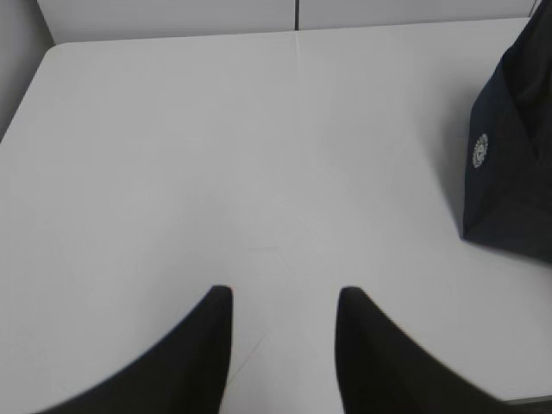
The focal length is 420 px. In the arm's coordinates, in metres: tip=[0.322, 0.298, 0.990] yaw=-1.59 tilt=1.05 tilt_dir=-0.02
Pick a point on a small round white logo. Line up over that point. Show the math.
Small round white logo: at (480, 151)
Going straight down, the gripper lands: below the image
Error right in the image ≈ 0.197 m
Error up in the image ≈ 0.251 m
Image right, in the arm's axes = (cos(yaw), sin(yaw)) = (cos(-1.59), sin(-1.59)) = (-0.019, -1.000)
Image up, in the arm's axes = (-sin(yaw), cos(yaw)) = (1.000, -0.019)
Move = error right * image right + error up * image up = 0.197 * (-0.019, -1.000) + 0.251 * (1.000, -0.019) = (0.247, -0.202) m
New position = tip + move = (0.322, 0.298) + (0.247, -0.202) = (0.569, 0.096) m
Distance to move = sqrt(0.247^2 + (-0.202)^2) = 0.319 m
Lined up before the move (within 0.02 m)? 0.319 >= 0.02, so no
